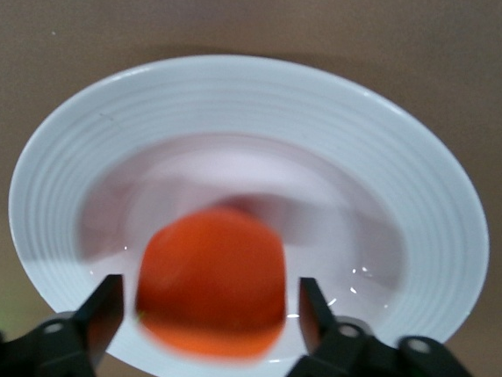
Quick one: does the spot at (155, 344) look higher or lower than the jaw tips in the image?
lower
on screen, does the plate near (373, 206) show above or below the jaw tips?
above
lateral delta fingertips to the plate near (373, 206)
2.7 in right
